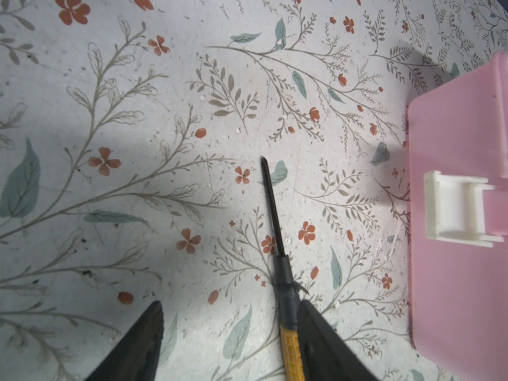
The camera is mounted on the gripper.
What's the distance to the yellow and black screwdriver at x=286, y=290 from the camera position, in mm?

142

